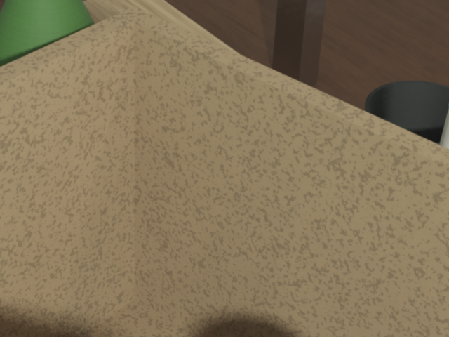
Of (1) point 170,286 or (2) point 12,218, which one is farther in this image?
(1) point 170,286

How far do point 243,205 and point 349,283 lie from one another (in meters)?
0.079

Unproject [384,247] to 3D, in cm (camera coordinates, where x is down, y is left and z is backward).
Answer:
(4.2, -8.5, -56.7)

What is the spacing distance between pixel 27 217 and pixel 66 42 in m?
0.105

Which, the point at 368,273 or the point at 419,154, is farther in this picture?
the point at 368,273

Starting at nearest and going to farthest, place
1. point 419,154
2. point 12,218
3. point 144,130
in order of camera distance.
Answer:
point 419,154 → point 12,218 → point 144,130

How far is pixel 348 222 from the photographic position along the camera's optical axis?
577mm

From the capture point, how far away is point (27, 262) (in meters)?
0.638

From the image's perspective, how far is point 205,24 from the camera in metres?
2.515

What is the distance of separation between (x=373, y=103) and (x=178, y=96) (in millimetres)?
223

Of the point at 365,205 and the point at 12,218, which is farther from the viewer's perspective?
the point at 12,218

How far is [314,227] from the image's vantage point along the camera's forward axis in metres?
0.596

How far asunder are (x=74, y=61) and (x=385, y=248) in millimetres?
201

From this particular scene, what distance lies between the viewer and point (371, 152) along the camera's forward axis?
1.787 ft

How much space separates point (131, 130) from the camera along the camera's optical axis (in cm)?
66.5

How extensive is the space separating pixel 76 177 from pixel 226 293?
0.397ft

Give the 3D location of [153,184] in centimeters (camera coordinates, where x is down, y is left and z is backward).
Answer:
(1.0, 4.5, -67.8)

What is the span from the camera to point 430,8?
264.1 cm

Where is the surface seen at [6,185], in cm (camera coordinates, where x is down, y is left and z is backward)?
(1.0, 12.2, -59.6)

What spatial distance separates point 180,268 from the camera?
69.7 cm

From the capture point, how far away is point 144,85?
2.105 feet

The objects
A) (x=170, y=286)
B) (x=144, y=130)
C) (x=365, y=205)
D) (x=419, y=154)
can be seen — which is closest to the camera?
(x=419, y=154)

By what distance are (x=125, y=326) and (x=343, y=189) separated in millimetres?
226
